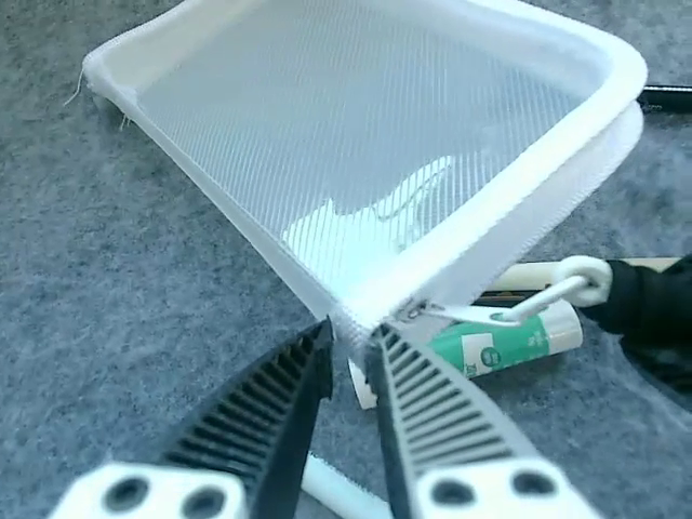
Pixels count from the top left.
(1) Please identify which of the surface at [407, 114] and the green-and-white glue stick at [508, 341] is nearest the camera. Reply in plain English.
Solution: Looks like the green-and-white glue stick at [508, 341].
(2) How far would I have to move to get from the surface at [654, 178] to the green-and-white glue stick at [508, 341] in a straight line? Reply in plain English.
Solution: Roughly 99mm.
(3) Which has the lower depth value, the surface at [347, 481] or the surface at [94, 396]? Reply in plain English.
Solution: It's the surface at [347, 481].
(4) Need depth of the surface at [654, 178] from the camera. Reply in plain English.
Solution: That's 201mm.
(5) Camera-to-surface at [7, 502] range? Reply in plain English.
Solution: Maybe 191mm.
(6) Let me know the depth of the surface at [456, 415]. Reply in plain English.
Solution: It's roughly 87mm from the lens.
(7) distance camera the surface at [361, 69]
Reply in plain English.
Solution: Looks like 221mm.
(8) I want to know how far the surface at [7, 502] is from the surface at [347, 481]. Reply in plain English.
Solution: Around 137mm, point to point.
